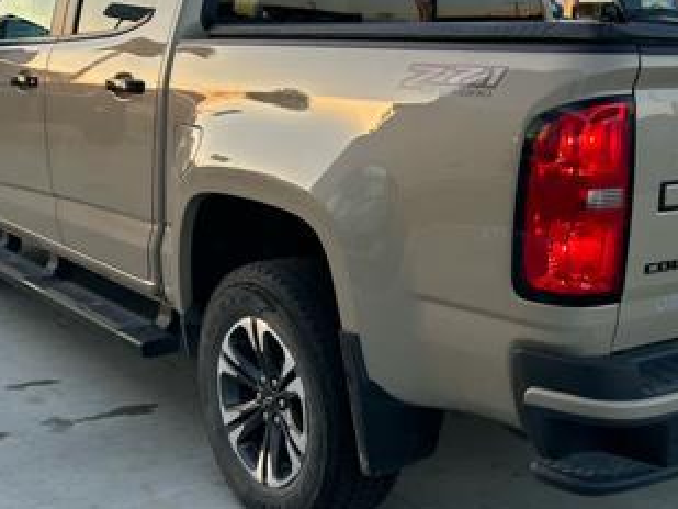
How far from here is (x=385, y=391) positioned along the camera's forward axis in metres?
2.76

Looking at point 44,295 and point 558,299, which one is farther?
point 44,295

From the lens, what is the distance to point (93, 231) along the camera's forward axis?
414cm

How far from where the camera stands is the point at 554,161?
2.21 meters

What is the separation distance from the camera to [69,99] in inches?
163

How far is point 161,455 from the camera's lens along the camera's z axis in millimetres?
3866

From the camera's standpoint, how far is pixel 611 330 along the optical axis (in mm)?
2292

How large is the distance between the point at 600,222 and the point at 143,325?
7.10ft

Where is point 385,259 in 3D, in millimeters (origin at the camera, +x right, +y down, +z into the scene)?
(117, 14, 2634)

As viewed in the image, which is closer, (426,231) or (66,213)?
(426,231)

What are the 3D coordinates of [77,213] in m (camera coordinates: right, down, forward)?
(-1.01, -0.16, 4.22)

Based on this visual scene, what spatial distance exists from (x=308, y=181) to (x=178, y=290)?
942 millimetres

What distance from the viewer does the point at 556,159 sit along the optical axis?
2212 mm

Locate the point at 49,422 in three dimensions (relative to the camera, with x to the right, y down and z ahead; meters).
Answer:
(-1.11, 0.65, 4.17)

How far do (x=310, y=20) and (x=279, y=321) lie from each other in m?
1.27

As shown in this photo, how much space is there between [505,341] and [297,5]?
184cm

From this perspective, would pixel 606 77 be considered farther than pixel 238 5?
No

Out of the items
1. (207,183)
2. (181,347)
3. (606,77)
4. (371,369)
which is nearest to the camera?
(606,77)

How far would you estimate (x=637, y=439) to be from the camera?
232 centimetres

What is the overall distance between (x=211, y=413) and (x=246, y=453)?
0.67 ft

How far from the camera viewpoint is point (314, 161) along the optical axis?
9.21 ft

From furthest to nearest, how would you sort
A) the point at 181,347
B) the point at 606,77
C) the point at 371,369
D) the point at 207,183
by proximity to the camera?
the point at 181,347
the point at 207,183
the point at 371,369
the point at 606,77

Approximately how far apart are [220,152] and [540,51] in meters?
1.23
